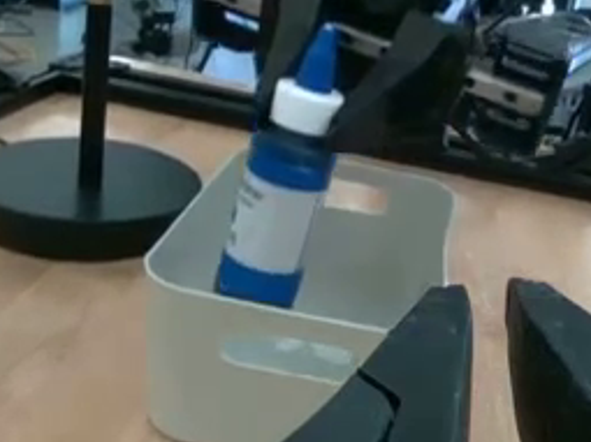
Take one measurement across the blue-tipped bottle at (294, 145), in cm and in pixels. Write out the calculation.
Real span ≈ 11.1 cm
Opposite edges: (253, 300), (327, 27)
Span in pixels = sqrt((327 - 253)^2 + (300 - 27)^2) = 283 px
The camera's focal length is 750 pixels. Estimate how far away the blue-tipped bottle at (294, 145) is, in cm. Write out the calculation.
Depth = focal length * real span / span in pixels = 750 * 11.1 / 283 = 29.4 cm
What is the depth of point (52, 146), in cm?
54.6
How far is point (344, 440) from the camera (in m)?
0.062
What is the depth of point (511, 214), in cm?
68.3
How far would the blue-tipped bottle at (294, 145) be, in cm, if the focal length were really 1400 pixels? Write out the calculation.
Depth = focal length * real span / span in pixels = 1400 * 11.1 / 283 = 54.9 cm
